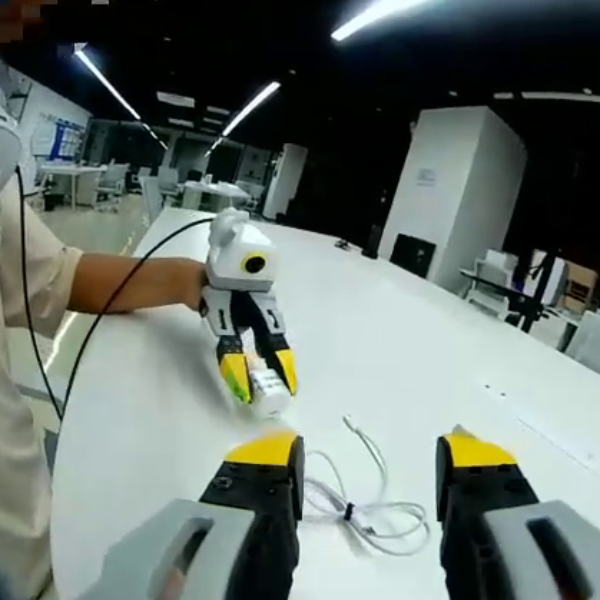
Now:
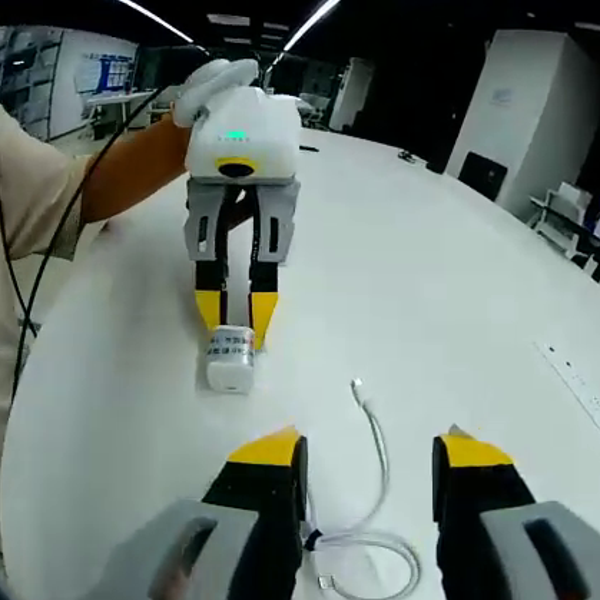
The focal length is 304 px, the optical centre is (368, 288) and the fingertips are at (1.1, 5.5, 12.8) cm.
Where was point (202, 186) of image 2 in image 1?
[216, 291]
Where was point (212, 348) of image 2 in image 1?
[257, 385]
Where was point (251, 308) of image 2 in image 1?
[277, 361]
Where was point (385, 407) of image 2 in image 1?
[375, 431]
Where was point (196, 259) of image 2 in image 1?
[220, 335]
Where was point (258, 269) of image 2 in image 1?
[271, 338]
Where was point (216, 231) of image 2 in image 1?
[231, 317]
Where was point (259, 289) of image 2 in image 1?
[280, 349]
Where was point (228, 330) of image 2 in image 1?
[264, 372]
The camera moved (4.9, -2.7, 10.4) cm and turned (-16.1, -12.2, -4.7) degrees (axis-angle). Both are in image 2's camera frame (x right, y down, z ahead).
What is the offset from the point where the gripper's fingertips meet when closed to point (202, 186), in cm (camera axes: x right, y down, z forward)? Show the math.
Same point in image 1: (216, 291)
Lens distortion: too large to triangulate
Depth by eye ~ 18.8 cm
Right of the camera ~ -12.0 cm
Down from the camera ~ -7.4 cm
Offset = (right, down, depth) - fingertips = (-12.0, -7.4, 18.8) - (1.1, 5.5, 12.8) = (-13.1, -12.9, 6.0) cm
Between the fingers? no
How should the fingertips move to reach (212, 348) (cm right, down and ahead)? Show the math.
Same point in image 1: (257, 385)
Lens distortion: large, but it has little effect on this depth
Without the rotation = (257, 385) rotated by (16.1, 12.2, 4.7) degrees = (326, 288)
Parallax in x = 326 - 212 = 114 px
Pixels from centre = 326 - 368 = -42 px
Depth = (focal length * move right - pixels from centre * move ahead) / parallax = (304 * 4.9 - (-42) * 10.4) / 114 = (1489.6 - (-436.8)) / 114 = 1926.4 / 114 = 16.9 cm
Right of the camera ~ -9.7 cm
Down from the camera ~ 3.7 cm
Offset = (right, down, depth) - fingertips = (-9.7, 3.7, 16.9) - (1.1, 5.5, 12.8) = (-10.8, -1.8, 4.1) cm
Between the fingers? no
